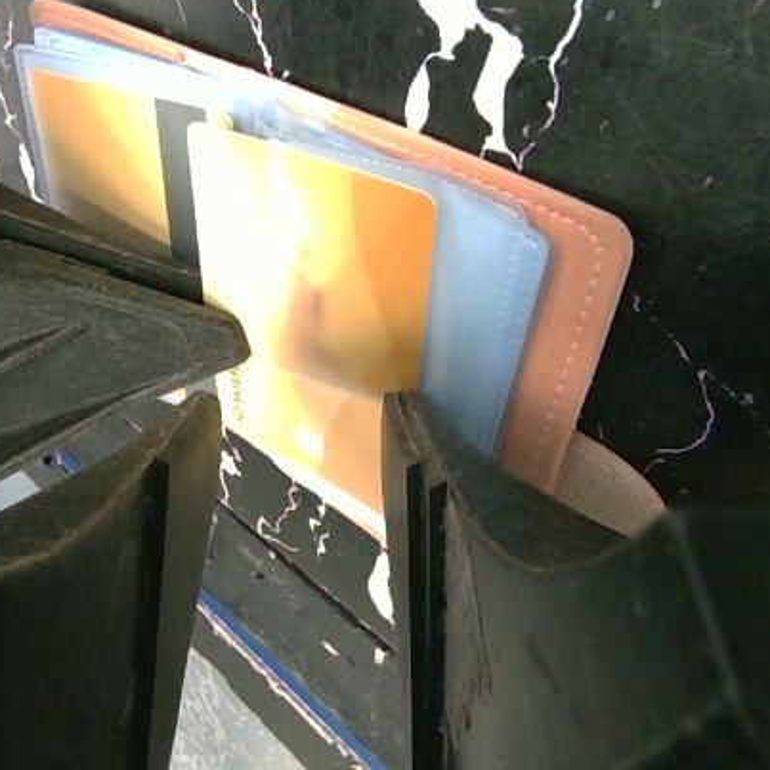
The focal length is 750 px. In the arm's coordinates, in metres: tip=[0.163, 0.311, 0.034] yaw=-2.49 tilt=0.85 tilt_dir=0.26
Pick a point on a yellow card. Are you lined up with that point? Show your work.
Yellow card: pixel (316, 249)
Going straight down, the gripper lands at: (344, 376)
Gap right in the picture ≈ -0.007 m
Gap up in the picture ≈ 0.027 m
Picture right, in the arm's axes = (cos(yaw), sin(yaw)) = (cos(-2.49), sin(-2.49)) = (-0.795, -0.606)
Picture up, in the arm's axes = (-sin(yaw), cos(yaw)) = (0.606, -0.795)
Move = gap right * picture right + gap up * picture up = -0.007 * (-0.795, -0.606) + 0.027 * (0.606, -0.795) = (0.022, -0.017) m
Target = tip + move = (0.163, 0.311) + (0.022, -0.017) = (0.185, 0.294) m
Length of the move = sqrt(0.022^2 + (-0.017)^2) = 0.028 m
Lined up (within 0.02 m)? 0.028 >= 0.02, so no
